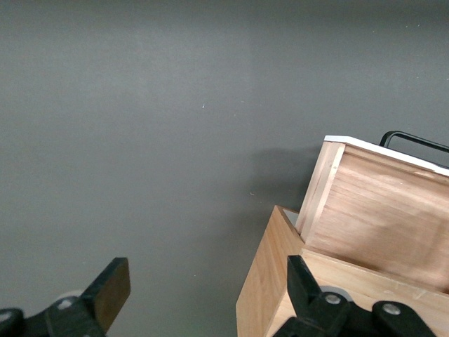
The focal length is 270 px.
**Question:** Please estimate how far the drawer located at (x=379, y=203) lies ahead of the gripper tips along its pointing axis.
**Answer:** 285 mm

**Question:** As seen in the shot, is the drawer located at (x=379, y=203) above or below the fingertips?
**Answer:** above

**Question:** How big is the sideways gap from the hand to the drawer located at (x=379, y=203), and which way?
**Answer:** 263 mm to the right

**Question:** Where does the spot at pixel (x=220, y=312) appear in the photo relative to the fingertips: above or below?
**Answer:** below

